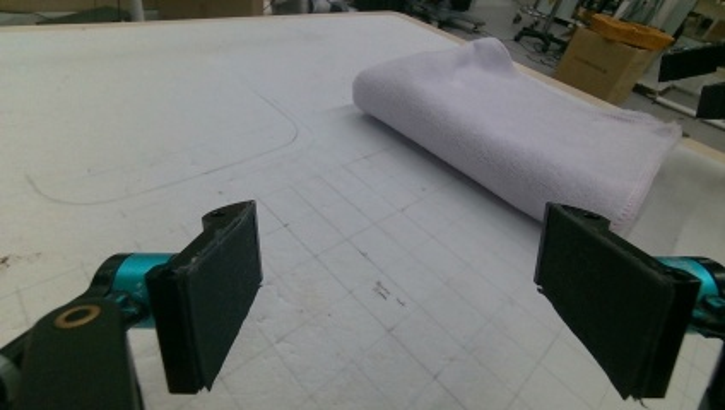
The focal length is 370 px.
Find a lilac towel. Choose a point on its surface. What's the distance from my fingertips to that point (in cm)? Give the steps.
Where the fingertips would meet: pixel (394, 229), depth ≈ 11.4 cm
Lilac towel: pixel (548, 149), depth ≈ 21.6 cm
Ahead = object depth - fingertip depth = 21.6 - 11.4 = 10.2 cm
Right of the fingertips ≈ 9.8 cm
Down from the fingertips ≈ -4.0 cm
Distance = sqrt(ahead^2 + right^2 + down^2) = sqrt(10.2^2 + 9.8^2 + (-4.0)^2) = 14.7 cm
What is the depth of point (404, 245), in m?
0.187
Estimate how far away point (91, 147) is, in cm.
19.9
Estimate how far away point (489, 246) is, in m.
0.198
